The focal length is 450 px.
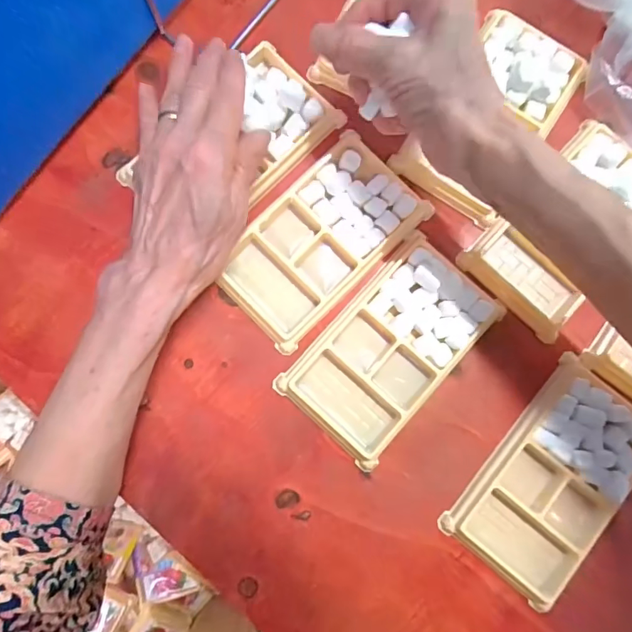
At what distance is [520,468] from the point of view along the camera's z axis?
0.955 ft

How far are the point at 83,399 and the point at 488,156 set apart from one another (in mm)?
239

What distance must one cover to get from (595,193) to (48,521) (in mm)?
308

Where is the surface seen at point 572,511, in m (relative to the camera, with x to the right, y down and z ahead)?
(0.161, 0.122, 0.285)

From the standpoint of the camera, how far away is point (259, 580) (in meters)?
0.276

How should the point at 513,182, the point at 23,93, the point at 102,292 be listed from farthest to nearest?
the point at 23,93
the point at 102,292
the point at 513,182

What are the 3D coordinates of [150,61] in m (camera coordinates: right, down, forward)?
(-0.116, -0.177, 0.317)

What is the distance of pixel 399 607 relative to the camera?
277 millimetres

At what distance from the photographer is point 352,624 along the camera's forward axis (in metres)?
0.274

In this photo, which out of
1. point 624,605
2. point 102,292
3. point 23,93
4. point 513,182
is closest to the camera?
point 513,182

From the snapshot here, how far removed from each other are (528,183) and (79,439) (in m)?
0.260

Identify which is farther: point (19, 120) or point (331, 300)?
point (19, 120)

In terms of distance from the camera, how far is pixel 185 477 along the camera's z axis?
283mm

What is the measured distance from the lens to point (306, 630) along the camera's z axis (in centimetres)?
27.3

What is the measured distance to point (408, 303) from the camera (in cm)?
28.9

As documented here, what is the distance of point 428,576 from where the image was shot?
0.914ft

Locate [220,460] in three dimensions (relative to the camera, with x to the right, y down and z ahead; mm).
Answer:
(-60, 91, 286)

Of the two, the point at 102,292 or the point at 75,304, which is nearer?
the point at 102,292

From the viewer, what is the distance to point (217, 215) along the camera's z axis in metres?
0.252

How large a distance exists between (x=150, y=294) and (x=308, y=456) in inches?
5.40

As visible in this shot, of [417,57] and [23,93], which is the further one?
[23,93]

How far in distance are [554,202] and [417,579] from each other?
22.9 cm

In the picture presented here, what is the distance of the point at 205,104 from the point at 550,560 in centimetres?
34.2
